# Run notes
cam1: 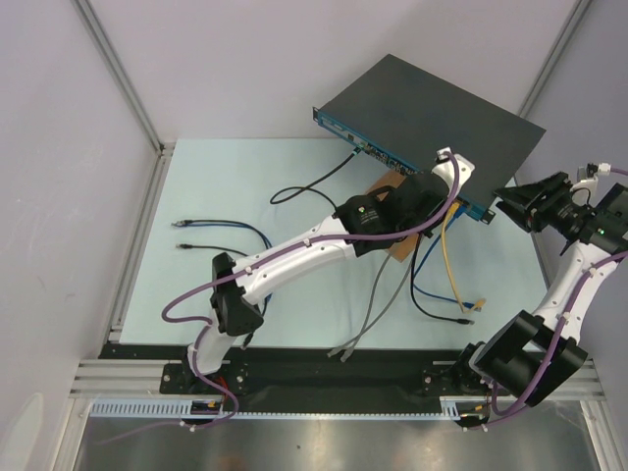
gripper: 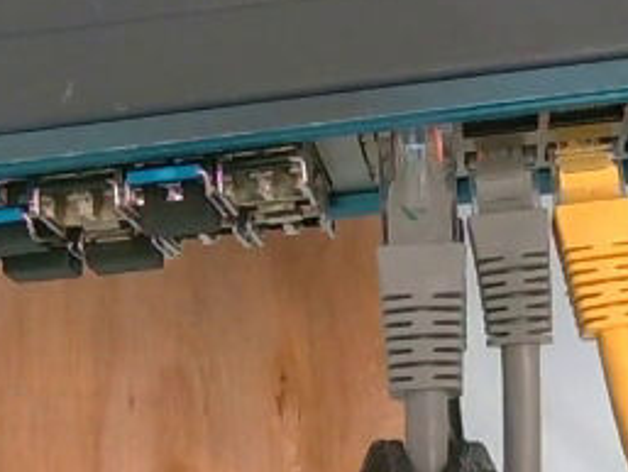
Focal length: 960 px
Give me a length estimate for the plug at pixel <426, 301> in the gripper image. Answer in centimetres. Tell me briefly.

Roughly 4.1 centimetres.

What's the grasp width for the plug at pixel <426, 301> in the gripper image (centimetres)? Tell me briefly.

1.3 centimetres or so.

